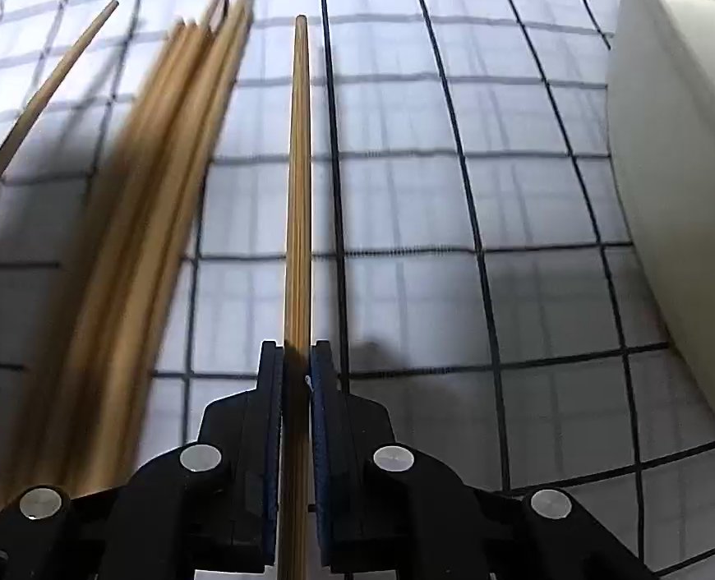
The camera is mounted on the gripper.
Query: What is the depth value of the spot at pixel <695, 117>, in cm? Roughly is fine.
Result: Approx. 10 cm.
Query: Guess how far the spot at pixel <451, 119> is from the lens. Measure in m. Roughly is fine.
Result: Approx. 0.19 m.
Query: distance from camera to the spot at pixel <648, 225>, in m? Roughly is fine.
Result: Approx. 0.14 m.
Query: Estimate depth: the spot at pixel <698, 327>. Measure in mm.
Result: Approx. 127 mm.
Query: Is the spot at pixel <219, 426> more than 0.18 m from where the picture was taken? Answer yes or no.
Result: No.
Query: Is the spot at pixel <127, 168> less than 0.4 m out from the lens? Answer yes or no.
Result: Yes.
